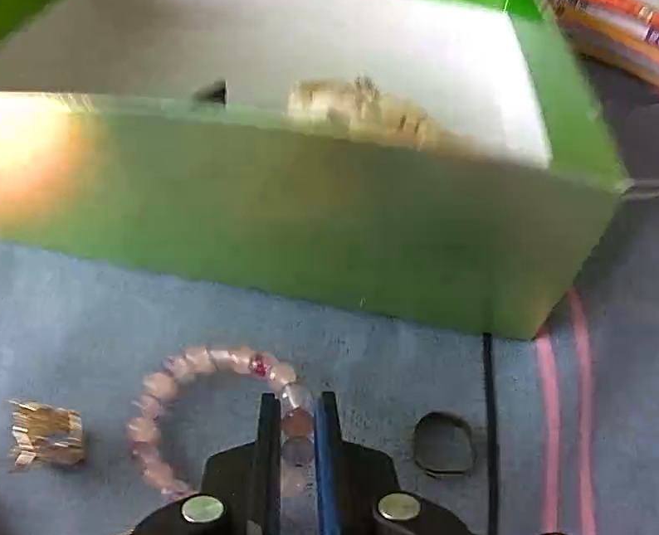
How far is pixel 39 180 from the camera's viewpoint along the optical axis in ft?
0.470

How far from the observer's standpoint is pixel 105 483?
0.413 feet

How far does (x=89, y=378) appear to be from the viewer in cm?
14.6

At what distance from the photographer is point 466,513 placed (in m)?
0.128

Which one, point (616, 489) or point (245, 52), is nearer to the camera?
point (616, 489)

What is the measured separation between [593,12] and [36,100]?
1.069 ft

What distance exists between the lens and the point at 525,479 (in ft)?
0.442

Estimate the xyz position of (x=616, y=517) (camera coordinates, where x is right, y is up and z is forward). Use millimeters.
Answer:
(90, -76, 126)

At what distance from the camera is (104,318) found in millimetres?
161

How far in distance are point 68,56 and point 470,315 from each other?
0.856 feet

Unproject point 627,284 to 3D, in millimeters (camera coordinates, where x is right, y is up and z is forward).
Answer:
(120, -6, 181)

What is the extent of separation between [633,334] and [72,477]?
197 millimetres

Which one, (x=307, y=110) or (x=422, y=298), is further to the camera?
(x=307, y=110)

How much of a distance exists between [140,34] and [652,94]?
1.094 ft

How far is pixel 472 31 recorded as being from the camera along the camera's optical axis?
10.35 inches

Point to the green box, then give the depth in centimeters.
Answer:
[239,204], 13.8 centimeters

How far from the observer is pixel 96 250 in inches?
6.64

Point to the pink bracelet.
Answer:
[216, 413]

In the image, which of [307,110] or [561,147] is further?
[307,110]
